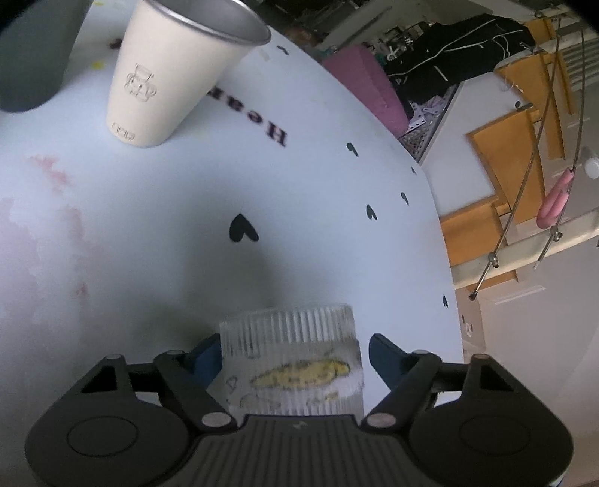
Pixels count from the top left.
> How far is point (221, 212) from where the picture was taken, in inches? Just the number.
7.4
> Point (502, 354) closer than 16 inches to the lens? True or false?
False.
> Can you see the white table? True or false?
True.
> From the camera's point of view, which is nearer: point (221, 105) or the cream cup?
cream cup
